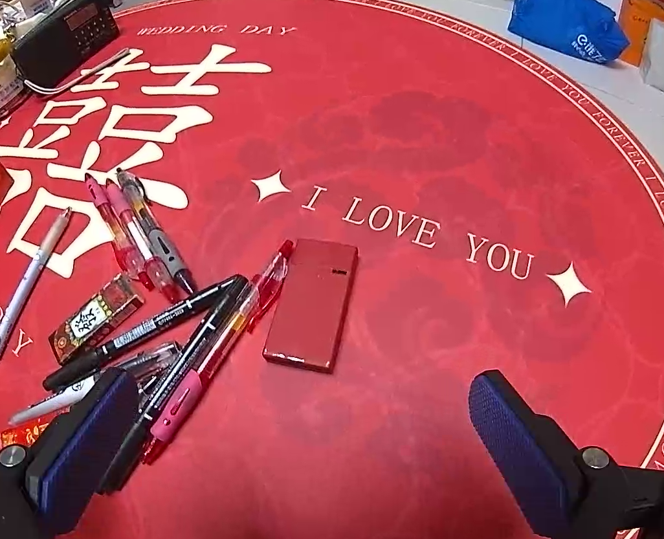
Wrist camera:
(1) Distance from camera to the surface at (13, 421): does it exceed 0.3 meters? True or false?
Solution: False
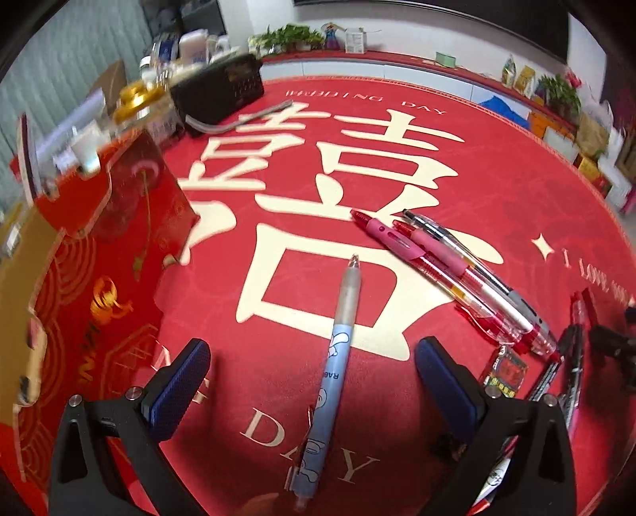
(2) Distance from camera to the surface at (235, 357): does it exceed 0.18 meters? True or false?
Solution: False
